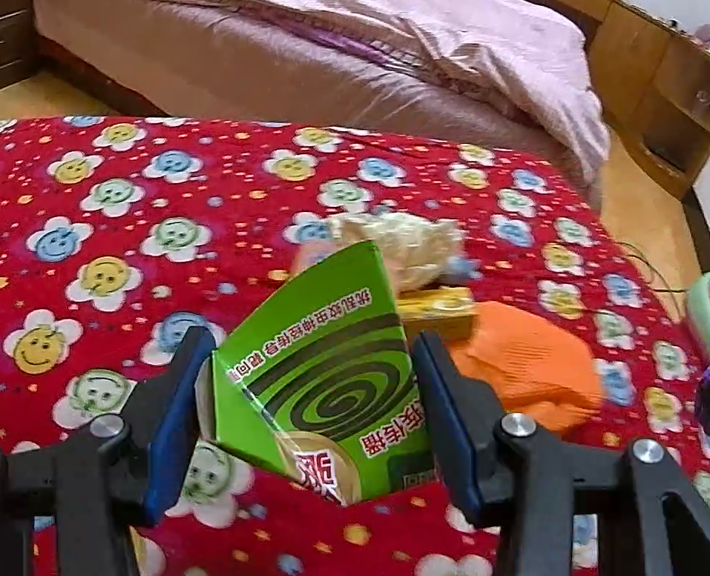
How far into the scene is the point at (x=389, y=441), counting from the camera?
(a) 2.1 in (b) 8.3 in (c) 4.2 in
c

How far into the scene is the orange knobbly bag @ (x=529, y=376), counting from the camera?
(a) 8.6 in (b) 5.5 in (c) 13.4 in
a

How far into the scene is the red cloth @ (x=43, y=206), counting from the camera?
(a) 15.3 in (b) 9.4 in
b

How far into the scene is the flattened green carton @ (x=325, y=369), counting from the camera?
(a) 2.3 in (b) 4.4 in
b

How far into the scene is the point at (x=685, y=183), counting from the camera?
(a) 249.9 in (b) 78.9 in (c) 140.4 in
b

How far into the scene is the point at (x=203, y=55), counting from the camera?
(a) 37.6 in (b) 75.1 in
a

